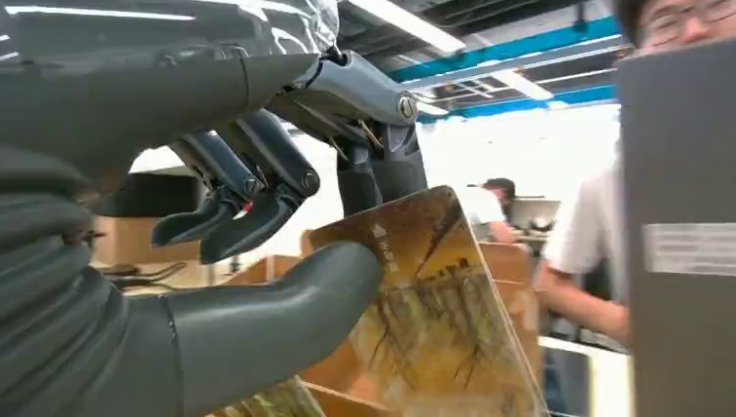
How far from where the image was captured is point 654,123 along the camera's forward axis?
0.725 feet

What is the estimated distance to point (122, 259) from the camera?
0.997 m

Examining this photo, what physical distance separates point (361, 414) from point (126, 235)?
40.61 inches

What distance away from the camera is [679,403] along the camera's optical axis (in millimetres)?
238

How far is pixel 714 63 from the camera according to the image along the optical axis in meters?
0.200

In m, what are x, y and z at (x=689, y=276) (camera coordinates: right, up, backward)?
(0.179, -0.038, -0.224)

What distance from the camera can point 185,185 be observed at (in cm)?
110.3

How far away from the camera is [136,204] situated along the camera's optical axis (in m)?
1.035

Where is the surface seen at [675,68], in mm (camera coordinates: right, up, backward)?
(162, 74, -210)

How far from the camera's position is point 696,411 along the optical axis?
0.232 meters

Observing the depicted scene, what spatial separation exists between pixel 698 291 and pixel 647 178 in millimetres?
68

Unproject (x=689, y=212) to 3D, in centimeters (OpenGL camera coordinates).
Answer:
(17.5, -0.2, -21.9)

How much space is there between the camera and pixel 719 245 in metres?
0.213

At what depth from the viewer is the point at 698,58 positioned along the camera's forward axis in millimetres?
203
